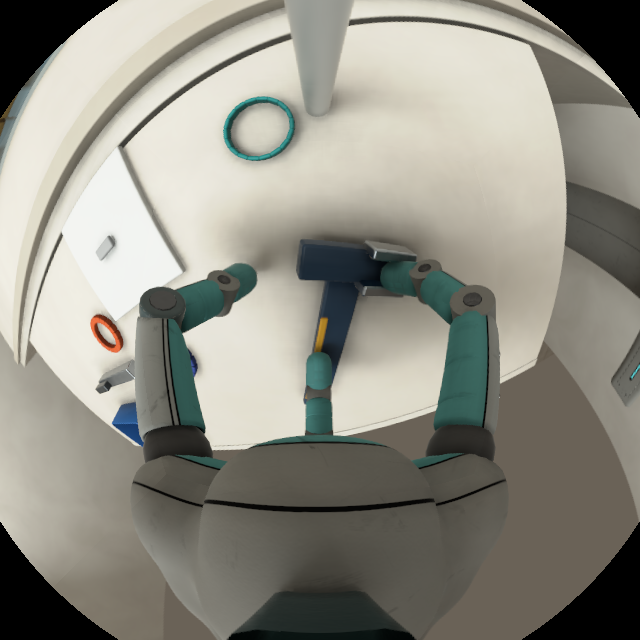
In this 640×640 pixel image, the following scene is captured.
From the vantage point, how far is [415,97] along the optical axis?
0.09 meters

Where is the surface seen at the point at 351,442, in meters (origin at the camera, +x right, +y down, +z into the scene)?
(0.005, 0.020, 0.033)

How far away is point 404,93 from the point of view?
0.09m

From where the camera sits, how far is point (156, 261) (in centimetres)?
15.2

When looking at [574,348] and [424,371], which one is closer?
[424,371]

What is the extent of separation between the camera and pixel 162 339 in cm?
6.9

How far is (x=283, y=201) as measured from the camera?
14.0 centimetres

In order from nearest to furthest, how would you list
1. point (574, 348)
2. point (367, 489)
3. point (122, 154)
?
point (367, 489), point (122, 154), point (574, 348)

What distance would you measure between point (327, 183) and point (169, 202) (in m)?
0.12

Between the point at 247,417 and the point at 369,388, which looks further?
the point at 247,417

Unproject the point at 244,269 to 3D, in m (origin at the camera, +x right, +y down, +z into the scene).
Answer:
(-0.047, -0.032, 0.135)

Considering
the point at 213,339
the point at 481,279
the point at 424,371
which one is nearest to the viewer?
the point at 481,279

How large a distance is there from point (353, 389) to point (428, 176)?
22.8 centimetres

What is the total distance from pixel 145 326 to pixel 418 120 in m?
0.20

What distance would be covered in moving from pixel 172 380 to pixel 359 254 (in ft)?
0.40

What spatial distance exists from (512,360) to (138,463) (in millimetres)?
1973

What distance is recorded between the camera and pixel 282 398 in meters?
0.27

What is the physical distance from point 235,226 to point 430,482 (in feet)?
0.57

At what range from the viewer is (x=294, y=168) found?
126 mm

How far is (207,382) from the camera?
9.84 inches

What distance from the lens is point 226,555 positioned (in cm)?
1.6

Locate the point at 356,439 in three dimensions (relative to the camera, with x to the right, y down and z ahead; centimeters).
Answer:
(0.6, 2.1, 3.6)
